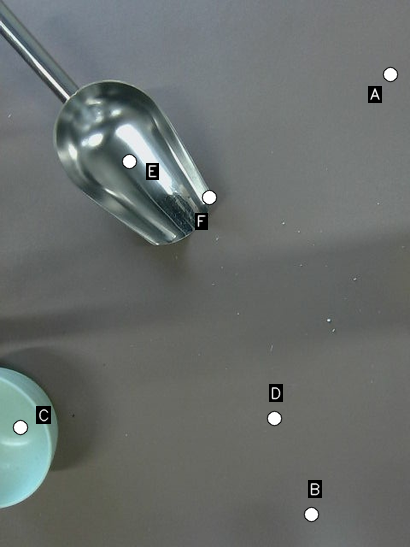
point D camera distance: 392 millimetres
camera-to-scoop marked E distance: 337 millimetres
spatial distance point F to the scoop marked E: 75 millimetres
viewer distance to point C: 400 millimetres
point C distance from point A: 481 millimetres
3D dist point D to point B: 113 millimetres
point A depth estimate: 340 millimetres
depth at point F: 350 millimetres
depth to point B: 405 millimetres
